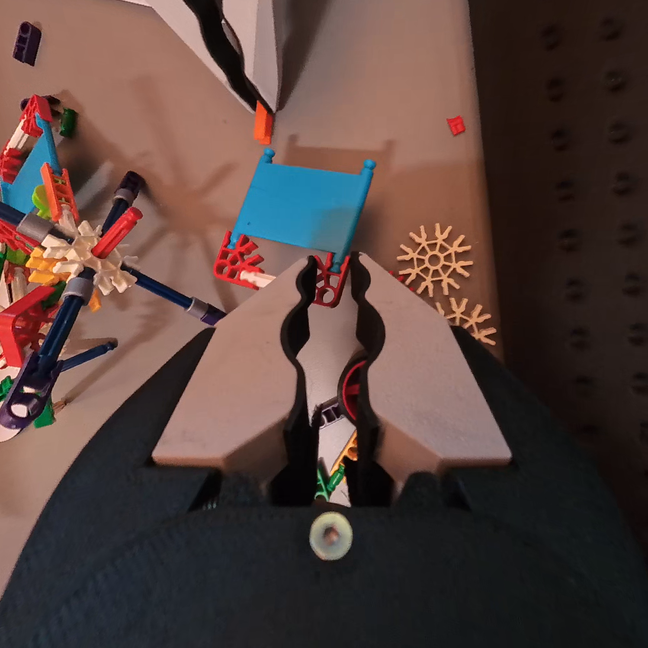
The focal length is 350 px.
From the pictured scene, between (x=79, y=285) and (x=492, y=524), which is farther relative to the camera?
(x=79, y=285)

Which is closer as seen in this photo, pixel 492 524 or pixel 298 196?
pixel 492 524

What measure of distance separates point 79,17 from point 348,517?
309 millimetres

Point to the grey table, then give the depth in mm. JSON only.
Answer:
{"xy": [391, 14], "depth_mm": 168}

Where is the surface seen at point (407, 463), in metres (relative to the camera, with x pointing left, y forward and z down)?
(-0.016, 0.069, 0.026)

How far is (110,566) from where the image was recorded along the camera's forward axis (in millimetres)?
50

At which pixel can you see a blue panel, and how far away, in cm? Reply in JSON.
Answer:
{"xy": [301, 211], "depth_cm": 15.6}

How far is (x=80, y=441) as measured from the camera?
0.250 metres

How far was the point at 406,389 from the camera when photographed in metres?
0.077

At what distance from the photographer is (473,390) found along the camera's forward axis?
0.076 m

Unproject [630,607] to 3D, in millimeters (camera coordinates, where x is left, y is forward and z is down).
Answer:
(-41, 48, 37)

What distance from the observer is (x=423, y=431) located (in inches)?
2.71

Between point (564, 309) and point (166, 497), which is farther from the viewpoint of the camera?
point (564, 309)

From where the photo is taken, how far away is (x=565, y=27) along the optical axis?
135 millimetres

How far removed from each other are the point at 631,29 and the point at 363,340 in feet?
0.571

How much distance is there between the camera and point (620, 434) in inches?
6.11

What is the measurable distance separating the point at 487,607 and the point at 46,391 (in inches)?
5.19

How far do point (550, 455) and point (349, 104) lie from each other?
0.186 meters

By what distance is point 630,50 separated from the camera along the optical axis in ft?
0.433

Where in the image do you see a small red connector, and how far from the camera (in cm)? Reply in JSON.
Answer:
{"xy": [328, 284], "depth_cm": 15.0}
